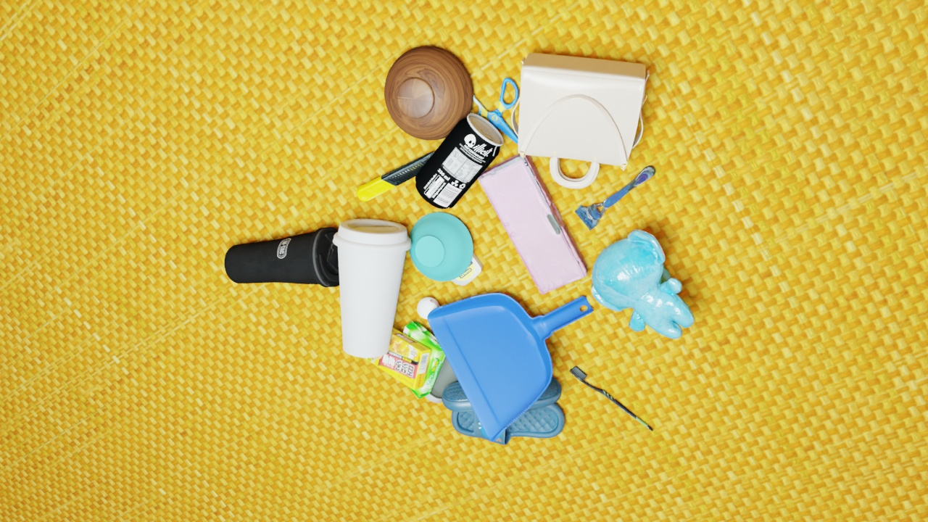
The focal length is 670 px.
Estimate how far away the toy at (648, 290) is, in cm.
105.9
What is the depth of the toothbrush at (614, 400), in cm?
119.7
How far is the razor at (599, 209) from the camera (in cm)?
105.9
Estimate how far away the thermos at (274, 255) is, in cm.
119.5
